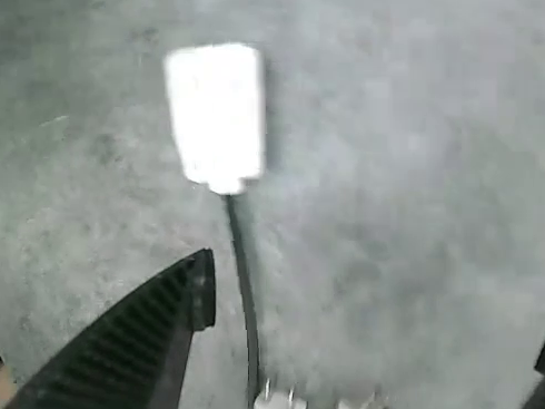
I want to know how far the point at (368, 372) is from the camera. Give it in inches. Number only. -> 11.0
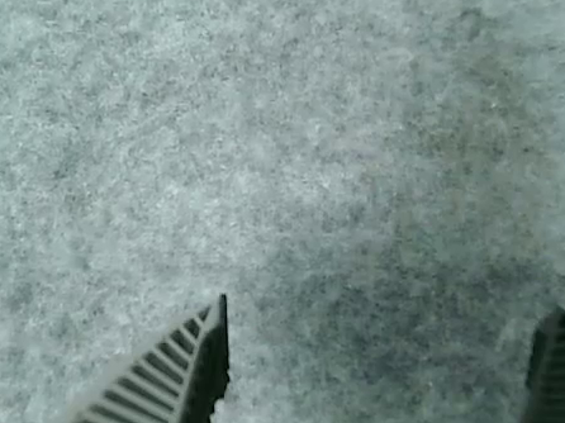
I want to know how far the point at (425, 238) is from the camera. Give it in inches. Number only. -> 5.4
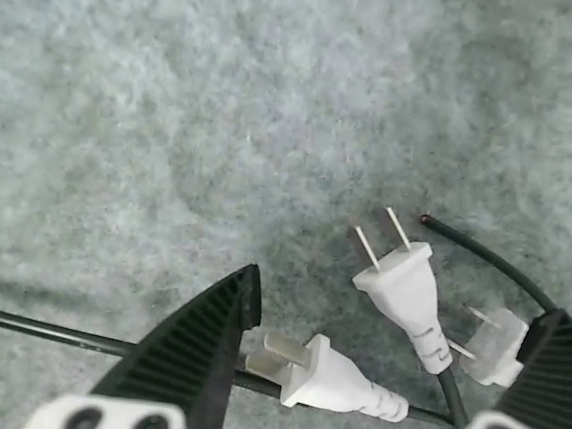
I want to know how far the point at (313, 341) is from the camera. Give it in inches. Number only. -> 5.0
